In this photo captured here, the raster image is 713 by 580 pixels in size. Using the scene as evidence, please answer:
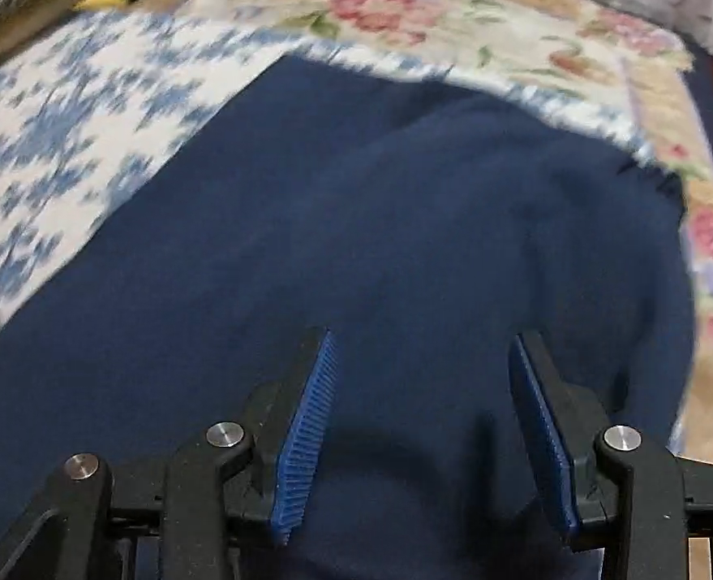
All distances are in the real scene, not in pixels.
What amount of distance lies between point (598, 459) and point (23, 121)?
37.5cm

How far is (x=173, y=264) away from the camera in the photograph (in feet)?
0.695

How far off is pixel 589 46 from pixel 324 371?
112.8 centimetres

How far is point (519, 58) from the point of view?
87.5 centimetres

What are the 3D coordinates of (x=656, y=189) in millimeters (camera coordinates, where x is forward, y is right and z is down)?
(185, 129, -40)

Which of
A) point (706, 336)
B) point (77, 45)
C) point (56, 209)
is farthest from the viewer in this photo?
point (706, 336)

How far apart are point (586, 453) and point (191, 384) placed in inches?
5.78

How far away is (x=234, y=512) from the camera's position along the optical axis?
76 millimetres

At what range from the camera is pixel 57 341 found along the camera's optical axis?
0.584 ft

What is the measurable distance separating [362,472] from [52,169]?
0.249 meters

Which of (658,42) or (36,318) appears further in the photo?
(658,42)

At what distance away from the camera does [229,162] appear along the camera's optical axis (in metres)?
0.247

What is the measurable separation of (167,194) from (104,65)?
183mm

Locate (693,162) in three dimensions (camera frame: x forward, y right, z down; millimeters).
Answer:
(703, 582, -204)

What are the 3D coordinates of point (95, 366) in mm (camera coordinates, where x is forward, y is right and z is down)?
(178, -103, 33)

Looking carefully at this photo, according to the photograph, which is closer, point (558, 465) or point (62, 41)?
point (558, 465)

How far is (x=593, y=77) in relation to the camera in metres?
0.851

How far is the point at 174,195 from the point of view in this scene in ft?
0.768

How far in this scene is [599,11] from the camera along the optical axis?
3.415ft

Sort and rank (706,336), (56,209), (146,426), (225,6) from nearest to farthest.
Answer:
(146,426), (56,209), (706,336), (225,6)

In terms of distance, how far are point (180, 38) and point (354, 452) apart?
1.137ft

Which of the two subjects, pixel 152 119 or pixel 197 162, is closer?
pixel 197 162

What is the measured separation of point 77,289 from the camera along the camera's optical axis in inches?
7.59
